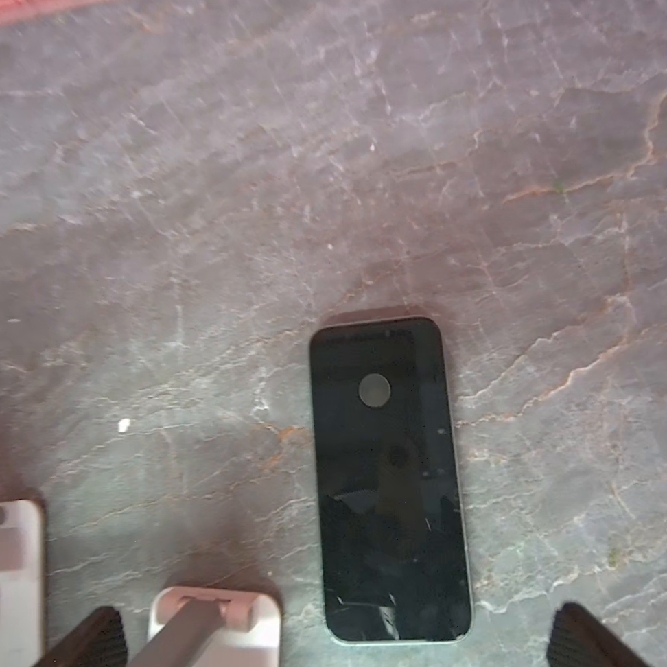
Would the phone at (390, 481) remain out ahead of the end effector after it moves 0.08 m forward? Yes
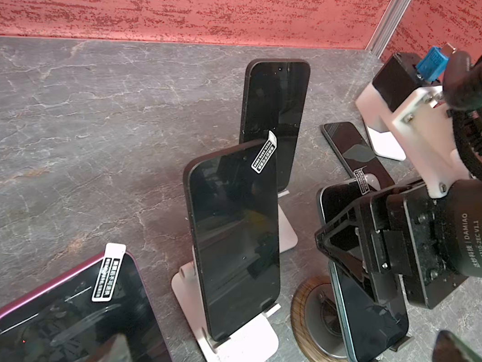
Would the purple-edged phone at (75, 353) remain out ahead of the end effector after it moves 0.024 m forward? Yes
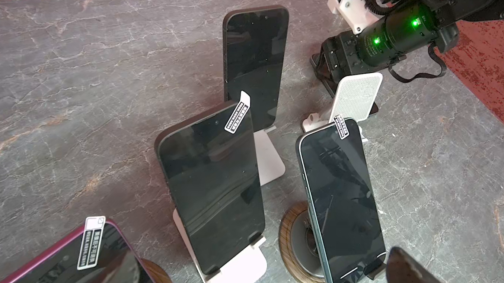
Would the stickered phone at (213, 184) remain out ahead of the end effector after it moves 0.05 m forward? Yes
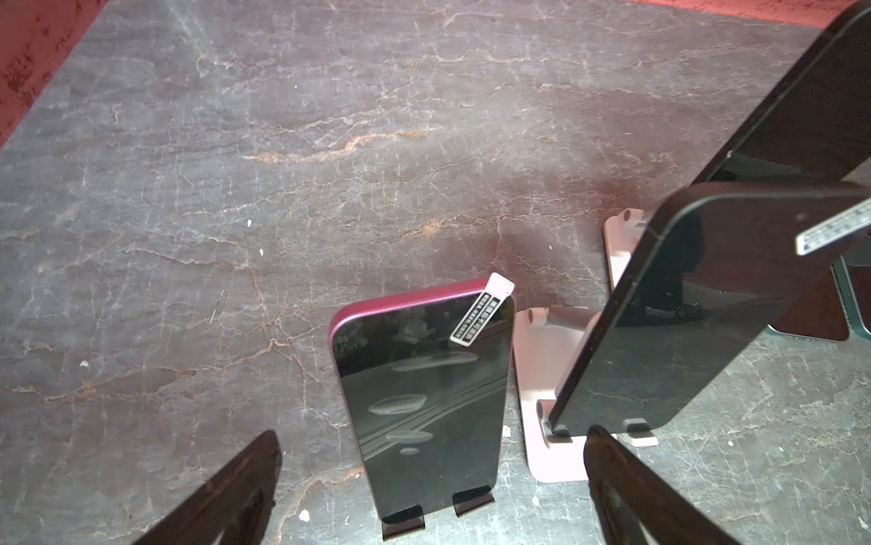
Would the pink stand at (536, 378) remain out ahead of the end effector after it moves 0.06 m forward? Yes
